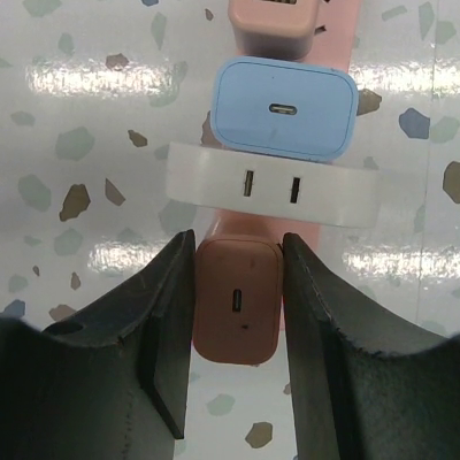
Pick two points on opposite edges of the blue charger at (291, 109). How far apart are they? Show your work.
Physical size ≈ 4.1 cm
Edge pixels: (214, 98), (354, 118)
Apparent size = √((354 - 214)² + (118 - 98)²) = 141 px
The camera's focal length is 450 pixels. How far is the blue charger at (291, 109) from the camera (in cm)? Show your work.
Distance = focal length · physical size / apparent size = 450 · 4.1 / 141 = 13.1 cm
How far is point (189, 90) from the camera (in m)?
0.20
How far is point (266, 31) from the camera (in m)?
0.13
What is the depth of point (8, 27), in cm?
20.5
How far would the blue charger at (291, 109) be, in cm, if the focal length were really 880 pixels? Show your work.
Distance = focal length · physical size / apparent size = 880 · 4.1 / 141 = 25.6 cm
